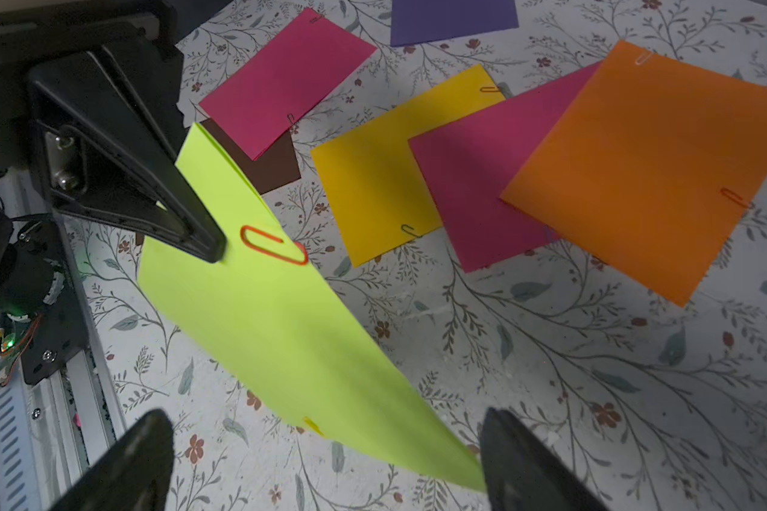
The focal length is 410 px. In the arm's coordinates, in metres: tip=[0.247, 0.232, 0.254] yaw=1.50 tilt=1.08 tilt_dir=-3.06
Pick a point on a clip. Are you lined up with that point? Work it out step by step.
Clip: pixel (278, 240)
Spot straight below the gripper: (421, 478)
Offset right in the picture ≈ -0.019 m
Offset up in the picture ≈ 0.052 m
Picture right, in the arm's axes = (cos(yaw), sin(yaw)) = (cos(1.50), sin(1.50)) = (0.071, 0.997)
Picture up, in the arm's axes = (-sin(yaw), cos(yaw)) = (-0.997, 0.071)
Move = offset right * picture right + offset up * picture up = -0.019 * (0.071, 0.997) + 0.052 * (-0.997, 0.071) = (-0.053, -0.015) m
New position = tip + move = (0.247, 0.232) + (-0.053, -0.015) = (0.194, 0.217) m
Distance to move = sqrt((-0.053)^2 + (-0.015)^2) = 0.055 m
Lined up (within 0.02 m)? 0.055 >= 0.02, so no
